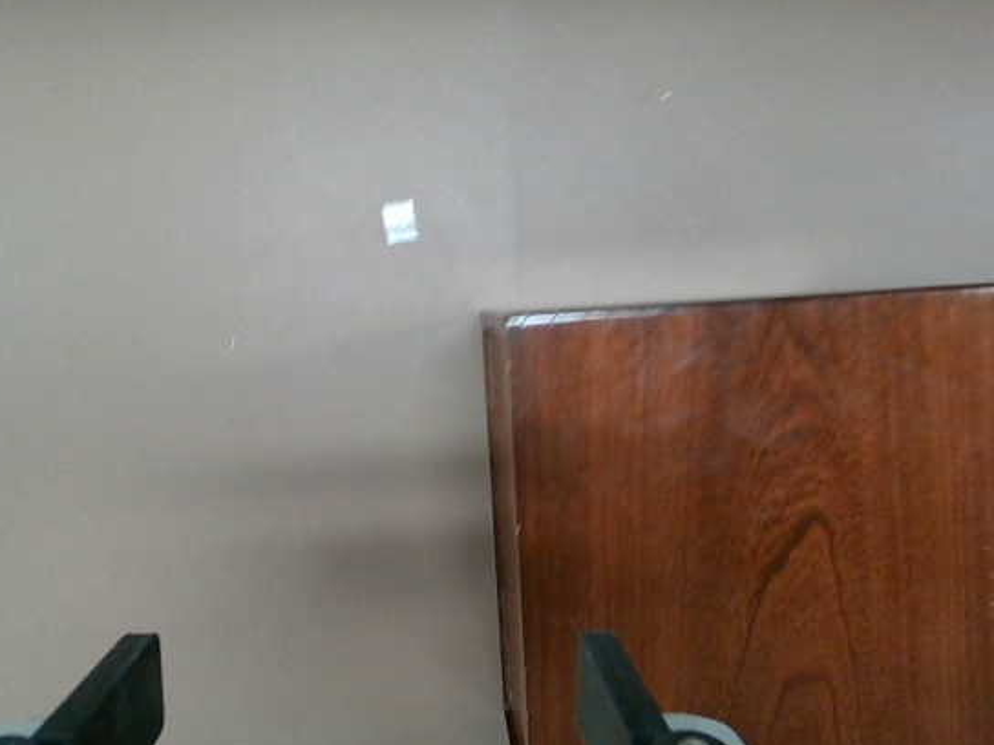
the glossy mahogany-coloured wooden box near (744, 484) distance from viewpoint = 36.7 cm
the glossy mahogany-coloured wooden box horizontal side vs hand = right
